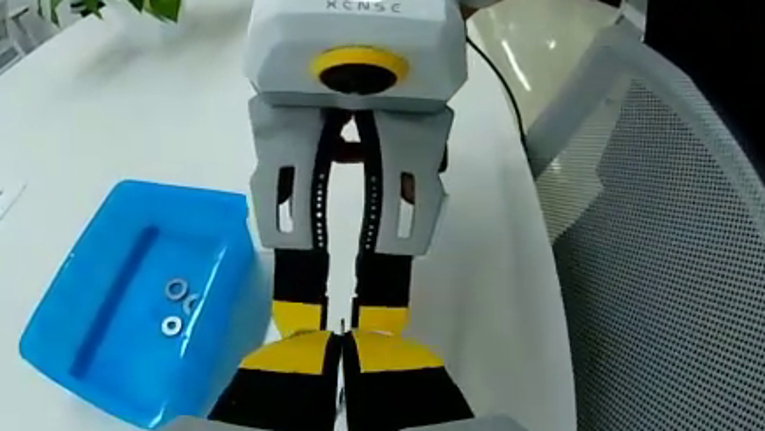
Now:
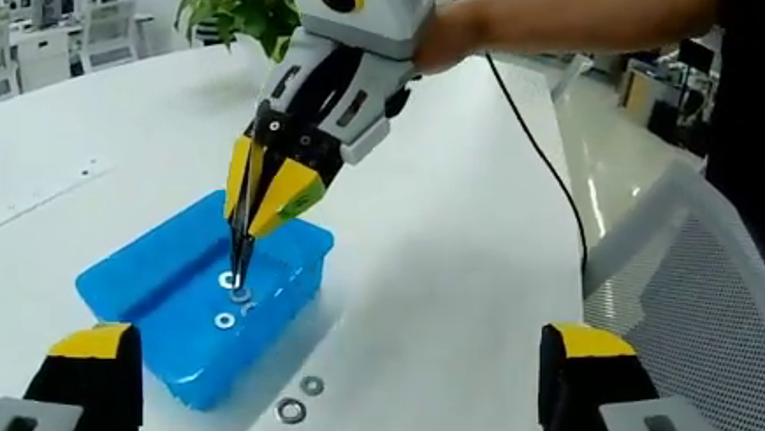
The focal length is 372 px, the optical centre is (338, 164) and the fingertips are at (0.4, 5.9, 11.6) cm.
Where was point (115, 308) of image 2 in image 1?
[62, 360]
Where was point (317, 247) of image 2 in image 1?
[236, 212]
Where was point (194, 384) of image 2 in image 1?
[161, 422]
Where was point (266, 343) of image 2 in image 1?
[220, 336]
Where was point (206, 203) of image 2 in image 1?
[111, 200]
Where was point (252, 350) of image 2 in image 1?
[207, 348]
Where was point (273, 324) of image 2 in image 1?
[220, 311]
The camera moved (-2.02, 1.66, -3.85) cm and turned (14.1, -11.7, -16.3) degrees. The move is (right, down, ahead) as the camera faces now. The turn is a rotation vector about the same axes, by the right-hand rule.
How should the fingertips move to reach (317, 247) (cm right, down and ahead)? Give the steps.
Same point in image 1: (236, 212)
Lens distortion: small
With the camera's turn undone = (236, 212) rotated by (-14.1, 11.7, 16.3) degrees = (288, 284)
Shift in y = 284 - 247 = 37 px
Pixels from centre = 284 - 164 = 120 px
Depth = (focal length × move down - pixels from centre × move ahead) / shift = (372 × 1.66 - 120 × (-3.85)) / 37 = (617.52 - (-462)) / 37 = 1079.52 / 37 = 29.2 cm
Right of the camera = (x - centre x) × depth / focal length = (317 - 338) × 29.2 / 372 = -1.6 cm
Down from the camera = (y - centre y) × depth / focal length = (247 - 164) × 29.2 / 372 = 6.5 cm
From the fingertips = (right, down, depth) - fingertips = (-1.6, 6.5, 29.2) - (0.4, 5.9, 11.6) = (-2.0, 0.6, 17.6) cm
Between the fingers? no
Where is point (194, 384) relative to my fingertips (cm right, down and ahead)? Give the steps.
Same point in image 1: (161, 422)
Lens distortion: too large to triangulate
Estimated depth ≈ 16.4 cm
Right of the camera ≈ -7.8 cm
Down from the camera ≈ 11.9 cm
From the fingertips = (right, down, depth) - fingertips = (-7.8, 11.9, 16.4) - (0.4, 5.9, 11.6) = (-8.2, 6.0, 4.8) cm
Between the fingers? no
